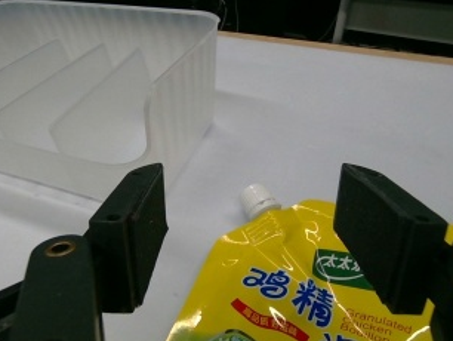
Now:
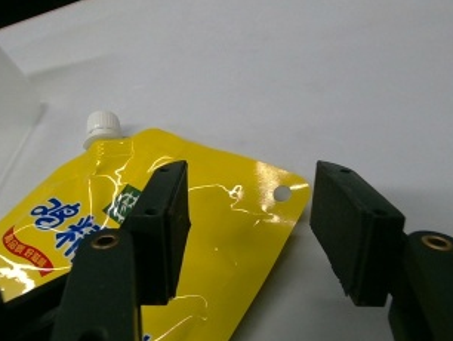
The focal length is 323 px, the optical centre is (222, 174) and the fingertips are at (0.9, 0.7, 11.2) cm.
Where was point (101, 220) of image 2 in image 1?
[319, 283]
